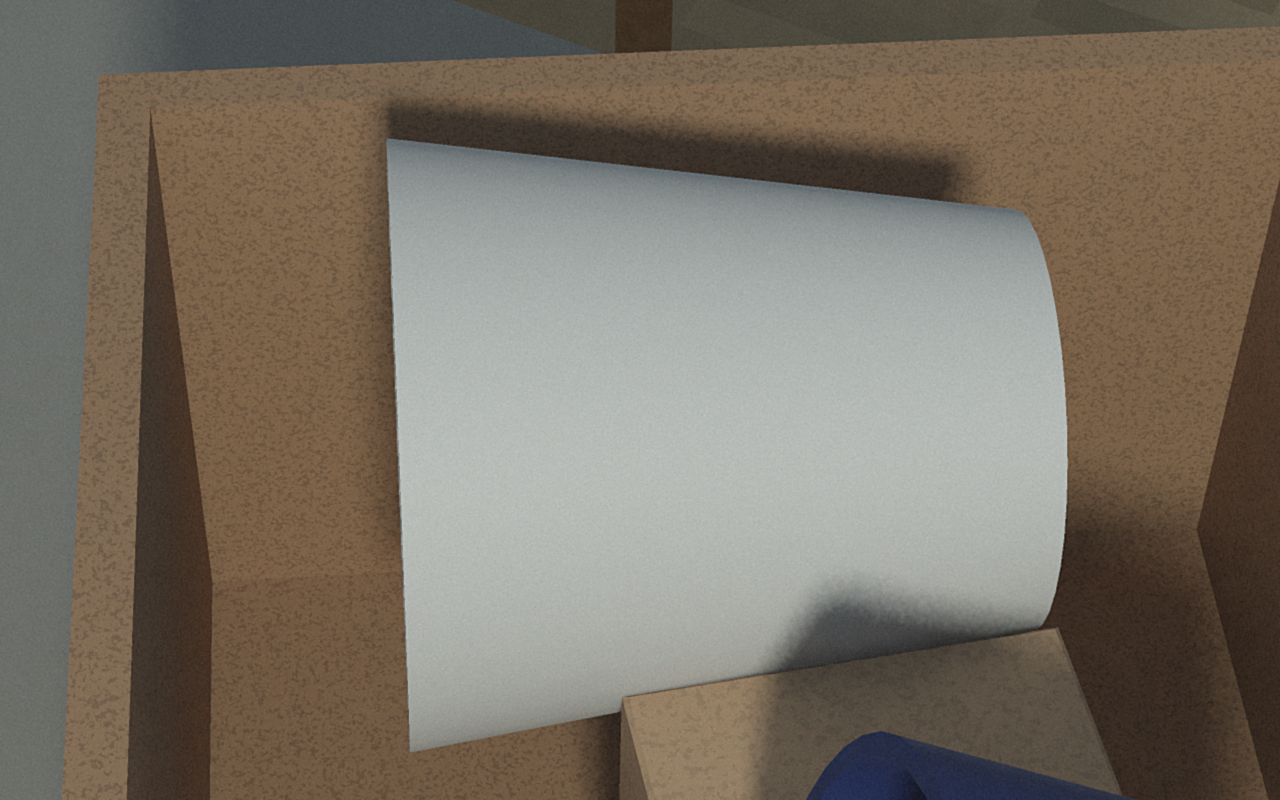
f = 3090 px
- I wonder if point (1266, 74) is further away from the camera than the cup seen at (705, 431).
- Yep
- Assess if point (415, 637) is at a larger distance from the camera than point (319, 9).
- Nope
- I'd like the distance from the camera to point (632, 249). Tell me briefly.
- Point (632, 249) is at a depth of 16.6 in.
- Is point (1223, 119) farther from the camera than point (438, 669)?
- Yep
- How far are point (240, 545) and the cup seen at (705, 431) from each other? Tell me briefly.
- The segment joining point (240, 545) and the cup seen at (705, 431) has a length of 6.7 in.
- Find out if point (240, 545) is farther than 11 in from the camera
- Yep
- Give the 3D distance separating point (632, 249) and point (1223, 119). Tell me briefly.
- distance from point (632, 249) to point (1223, 119) is roughly 5.1 in
